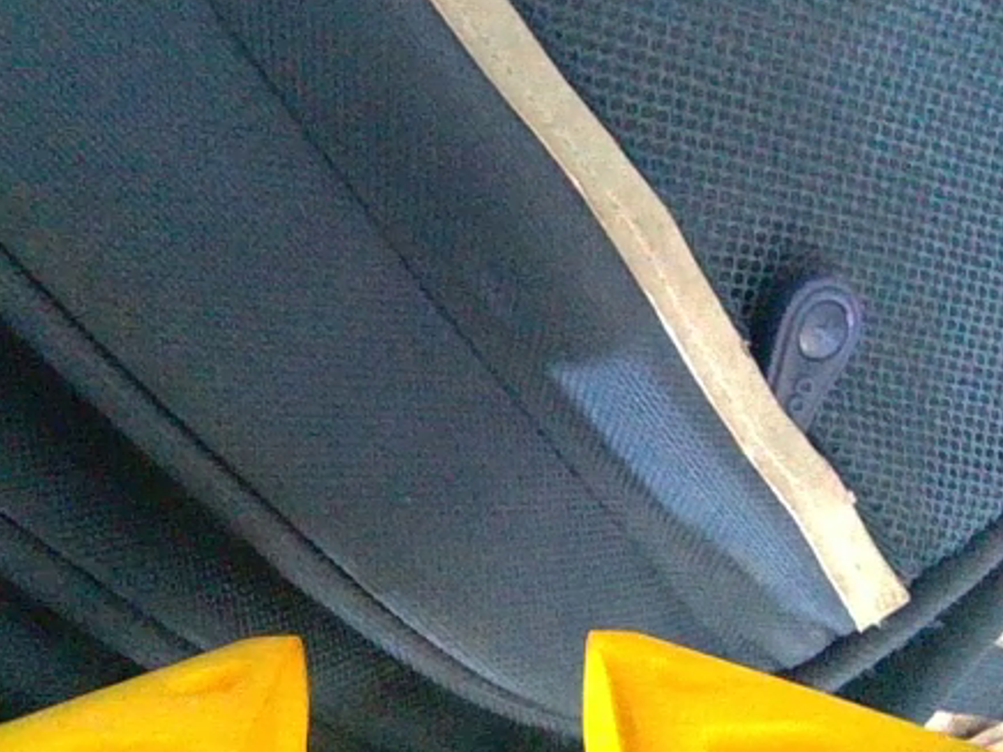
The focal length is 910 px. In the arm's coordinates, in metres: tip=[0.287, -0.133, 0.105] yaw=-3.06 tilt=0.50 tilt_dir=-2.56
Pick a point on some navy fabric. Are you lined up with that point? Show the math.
Navy fabric: pixel (257, 296)
Spot straight below the gripper: (380, 612)
Gap right in the image ~ -0.012 m
Gap up in the image ~ 0.039 m
Image right, in the arm's axes = (cos(yaw), sin(yaw)) = (cos(-3.06), sin(-3.06)) = (-0.997, -0.082)
Image up, in the arm's axes = (-sin(yaw), cos(yaw)) = (0.082, -0.997)
Move = gap right * image right + gap up * image up = -0.012 * (-0.997, -0.082) + 0.039 * (0.082, -0.997) = (0.015, -0.038) m
New position = tip + move = (0.287, -0.133) + (0.015, -0.038) = (0.302, -0.171) m
Distance to move = sqrt(0.015**2 + (-0.038)**2) = 0.041 m
Lined up (within 0.02 m)? 0.041 >= 0.02, so no
